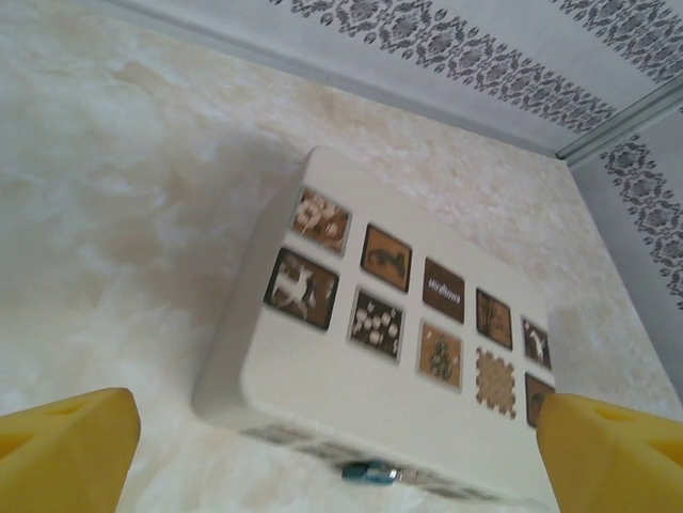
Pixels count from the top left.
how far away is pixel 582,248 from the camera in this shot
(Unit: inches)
26.0 in.

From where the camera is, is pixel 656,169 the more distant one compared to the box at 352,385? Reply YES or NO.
YES.

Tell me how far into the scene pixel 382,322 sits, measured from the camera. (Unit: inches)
9.8 in.

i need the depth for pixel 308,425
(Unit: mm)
202 mm.

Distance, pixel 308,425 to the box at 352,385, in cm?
3.2 cm.

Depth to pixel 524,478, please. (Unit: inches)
10.3 in.

